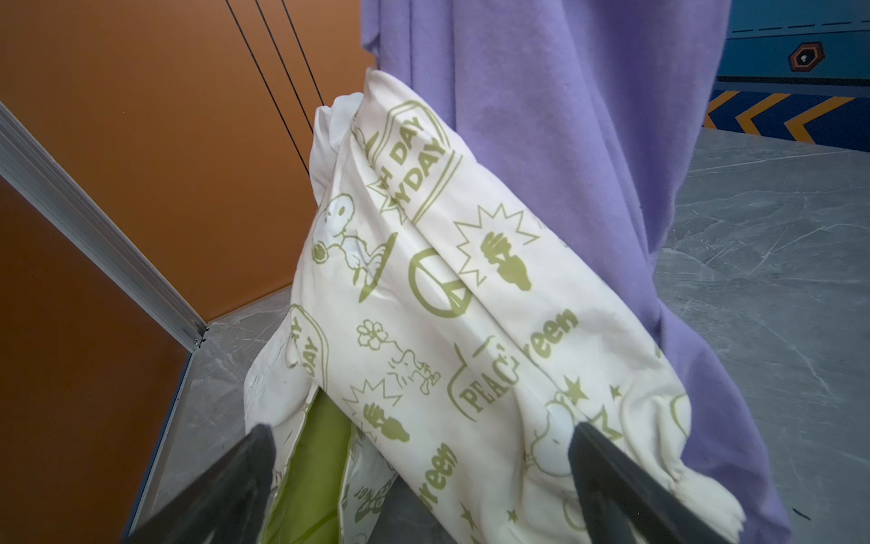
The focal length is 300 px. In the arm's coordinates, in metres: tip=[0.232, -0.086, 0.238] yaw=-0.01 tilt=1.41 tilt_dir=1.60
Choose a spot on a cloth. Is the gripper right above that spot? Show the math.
Cloth: at (469, 342)
Where the gripper would land: below the picture
Offset right in the picture: about 0.017 m
Offset up in the picture: about 0.051 m
Picture right, in the arm's axes = (cos(yaw), sin(yaw)) = (cos(-0.01), sin(-0.01)) = (1.000, -0.010)
Picture up, in the arm's axes = (-sin(yaw), cos(yaw)) = (0.010, 1.000)
Move = offset right * picture right + offset up * picture up = 0.017 * (1.000, -0.010) + 0.051 * (0.010, 1.000) = (0.018, 0.051) m
Goal = tip + move = (0.232, -0.086) + (0.018, 0.051) = (0.250, -0.035) m
Length of the move = sqrt(0.018^2 + 0.051^2) = 0.054 m
Lined up (within 0.02 m)? 0.054 >= 0.02, so no
